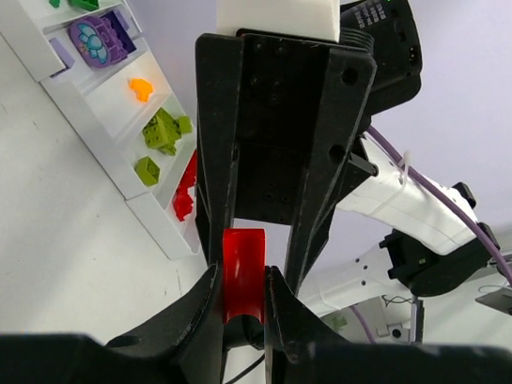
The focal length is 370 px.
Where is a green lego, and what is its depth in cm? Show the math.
Pixel: (149, 173)
Edges: (138, 162), (157, 181)
Span in the image = sqrt((157 - 138)**2 + (181 - 162)**2) = 27 px
True span ~ 4.0 cm
Depth = focal length * true span / span in the image = 370 * 4.0 / 27 = 54.8 cm
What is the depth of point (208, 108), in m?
0.16
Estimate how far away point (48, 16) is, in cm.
47.0
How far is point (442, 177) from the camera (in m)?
0.73
